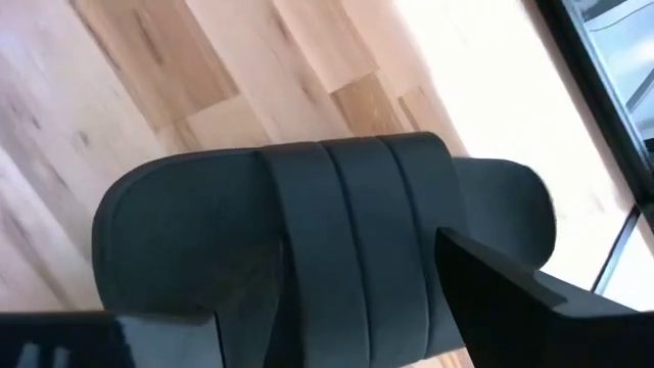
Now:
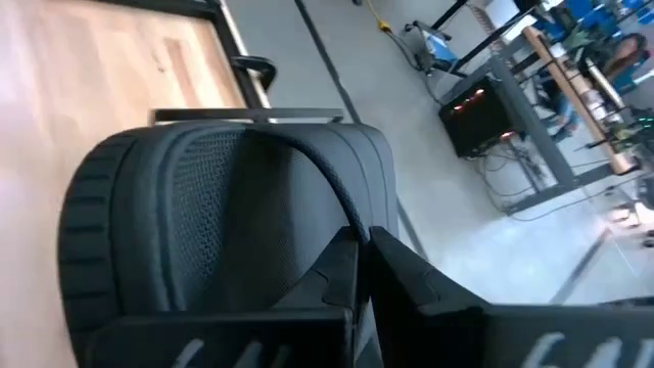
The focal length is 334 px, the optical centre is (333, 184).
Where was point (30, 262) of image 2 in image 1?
out of view
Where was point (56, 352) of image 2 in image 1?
[280, 53]
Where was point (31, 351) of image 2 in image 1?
[248, 46]
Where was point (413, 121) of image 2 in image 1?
out of view
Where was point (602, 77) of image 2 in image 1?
out of view
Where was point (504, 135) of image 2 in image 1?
out of view
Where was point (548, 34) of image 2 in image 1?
out of view
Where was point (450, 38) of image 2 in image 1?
out of view
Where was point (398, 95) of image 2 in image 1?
out of view
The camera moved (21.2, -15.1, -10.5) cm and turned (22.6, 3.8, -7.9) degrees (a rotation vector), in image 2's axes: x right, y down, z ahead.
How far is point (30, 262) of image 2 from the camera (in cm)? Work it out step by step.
In image 1: out of view, so can't triangulate
Estimated depth ≈ 31.0 cm
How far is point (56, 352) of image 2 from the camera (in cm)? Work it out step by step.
In image 1: (280, 53)
Lens distortion: small
With the camera's turn undone = (280, 53) rotated by (-22.6, -3.8, 7.9) degrees = (270, 183)
Shift in x = 270 − 56 = 214 px
Pixels from centre = 270 − 333 = -63 px
Depth = (focal length × move right − pixels from centre × move ahead) / shift = (334 × 21.2 − (-63) × (-10.5)) / 214 = (7080.8 − 661.5) / 214 = 6419.3 / 214 = 30.0 cm
